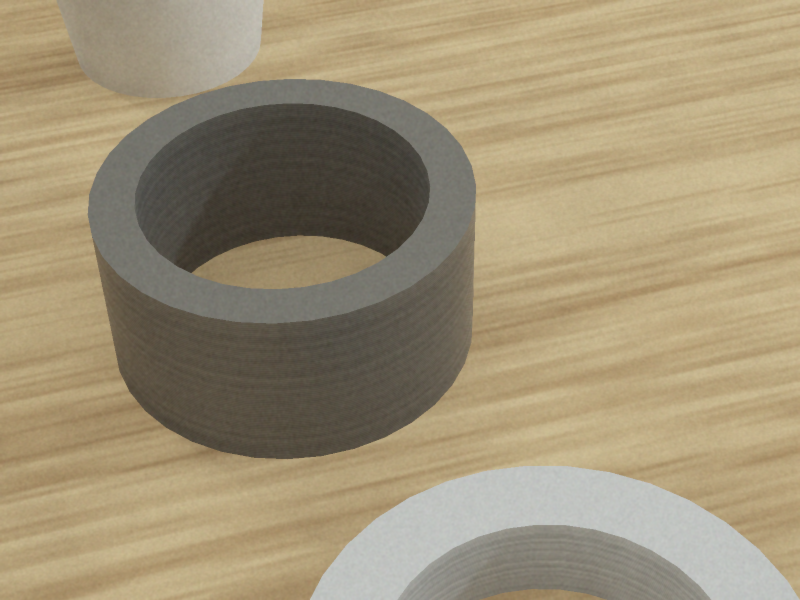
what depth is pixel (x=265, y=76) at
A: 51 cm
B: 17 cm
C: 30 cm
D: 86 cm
A
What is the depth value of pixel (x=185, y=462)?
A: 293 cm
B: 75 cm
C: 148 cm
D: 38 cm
D
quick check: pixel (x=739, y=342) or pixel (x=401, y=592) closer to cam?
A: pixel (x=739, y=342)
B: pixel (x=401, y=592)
B
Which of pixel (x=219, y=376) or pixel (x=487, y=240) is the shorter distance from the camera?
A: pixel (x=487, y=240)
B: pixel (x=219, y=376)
B
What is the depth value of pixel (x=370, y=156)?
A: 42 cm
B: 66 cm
A
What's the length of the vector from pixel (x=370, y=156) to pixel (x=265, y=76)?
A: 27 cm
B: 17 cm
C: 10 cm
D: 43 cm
C
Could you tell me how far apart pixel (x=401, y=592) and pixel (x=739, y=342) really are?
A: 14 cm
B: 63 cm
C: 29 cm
A
